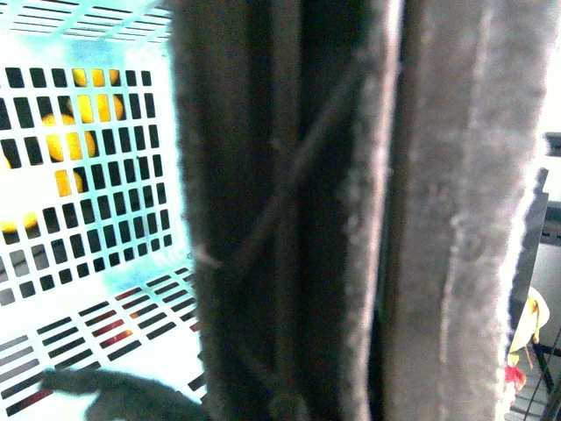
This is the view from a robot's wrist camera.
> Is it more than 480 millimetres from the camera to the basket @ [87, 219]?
no
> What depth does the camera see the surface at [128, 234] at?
approx. 328 millimetres
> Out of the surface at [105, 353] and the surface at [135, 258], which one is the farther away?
the surface at [135, 258]
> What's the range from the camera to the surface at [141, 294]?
approx. 332 millimetres
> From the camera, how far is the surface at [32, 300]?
approx. 283 millimetres
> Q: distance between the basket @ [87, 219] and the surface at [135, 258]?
approx. 62 millimetres
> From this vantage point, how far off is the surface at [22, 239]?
approx. 266 millimetres
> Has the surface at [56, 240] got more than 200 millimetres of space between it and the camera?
yes
